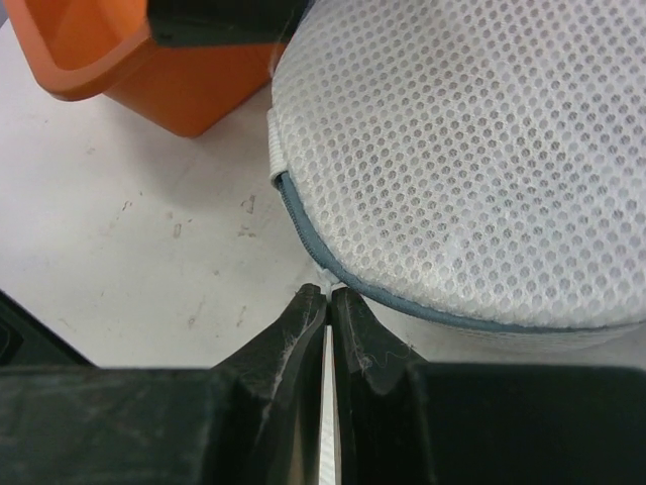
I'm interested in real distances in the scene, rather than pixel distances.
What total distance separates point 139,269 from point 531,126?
28.2 cm

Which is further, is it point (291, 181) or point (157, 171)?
point (157, 171)

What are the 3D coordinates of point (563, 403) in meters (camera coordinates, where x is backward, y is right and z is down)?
(-0.032, 0.018, 0.012)

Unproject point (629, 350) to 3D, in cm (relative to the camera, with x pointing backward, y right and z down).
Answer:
(-20.0, 14.4, 5.1)

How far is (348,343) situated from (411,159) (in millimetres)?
71

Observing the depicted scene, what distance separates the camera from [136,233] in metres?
0.339

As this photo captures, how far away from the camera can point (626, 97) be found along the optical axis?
12.5 cm

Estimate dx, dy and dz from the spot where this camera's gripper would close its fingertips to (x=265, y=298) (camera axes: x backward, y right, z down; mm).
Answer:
(-129, -38, 17)

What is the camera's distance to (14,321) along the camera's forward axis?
1.148ft

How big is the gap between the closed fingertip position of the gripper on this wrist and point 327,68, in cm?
8.1

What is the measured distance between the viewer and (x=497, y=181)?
0.432 ft

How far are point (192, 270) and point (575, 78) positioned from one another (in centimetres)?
25.3

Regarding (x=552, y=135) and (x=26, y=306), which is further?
(x=26, y=306)

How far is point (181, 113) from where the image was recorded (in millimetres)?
316

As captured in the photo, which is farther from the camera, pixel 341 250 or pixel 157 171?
pixel 157 171

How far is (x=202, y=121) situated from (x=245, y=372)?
0.961 feet

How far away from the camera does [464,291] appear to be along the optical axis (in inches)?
4.74

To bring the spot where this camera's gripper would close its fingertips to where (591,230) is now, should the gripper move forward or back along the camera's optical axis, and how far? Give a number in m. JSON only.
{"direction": "back", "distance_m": 0.031}

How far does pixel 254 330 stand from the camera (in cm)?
27.3

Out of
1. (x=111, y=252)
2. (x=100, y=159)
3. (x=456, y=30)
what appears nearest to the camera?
(x=456, y=30)

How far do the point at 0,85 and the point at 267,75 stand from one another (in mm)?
364

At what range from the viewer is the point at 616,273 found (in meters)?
0.112

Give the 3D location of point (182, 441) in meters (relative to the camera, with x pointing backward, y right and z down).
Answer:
(-0.033, -0.010, 0.015)

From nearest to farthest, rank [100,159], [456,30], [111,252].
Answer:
1. [456,30]
2. [111,252]
3. [100,159]

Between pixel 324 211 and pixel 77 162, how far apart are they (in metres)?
0.346

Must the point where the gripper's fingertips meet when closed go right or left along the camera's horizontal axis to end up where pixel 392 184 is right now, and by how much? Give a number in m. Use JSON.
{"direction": "right", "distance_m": 0.020}

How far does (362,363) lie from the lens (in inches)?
3.23
